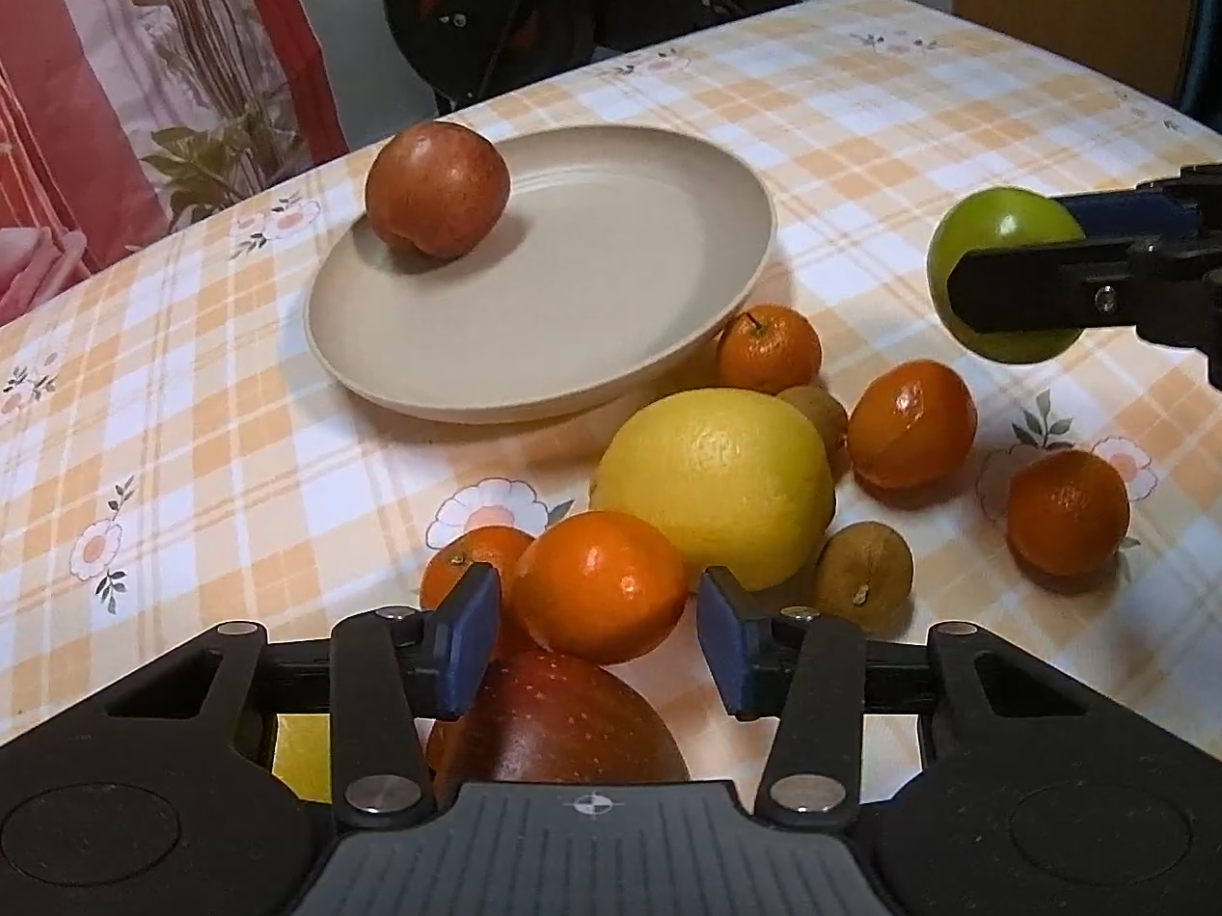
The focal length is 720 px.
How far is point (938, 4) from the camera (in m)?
1.149
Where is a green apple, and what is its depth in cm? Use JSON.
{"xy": [1003, 217], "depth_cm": 14.9}
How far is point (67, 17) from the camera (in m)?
0.508
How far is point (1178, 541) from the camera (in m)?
0.173
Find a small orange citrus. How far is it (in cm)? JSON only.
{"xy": [1068, 508], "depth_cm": 16.4}
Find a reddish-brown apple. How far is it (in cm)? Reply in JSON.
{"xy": [435, 195], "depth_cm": 29.2}
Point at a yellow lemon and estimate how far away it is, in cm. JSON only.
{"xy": [730, 473], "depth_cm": 16.9}
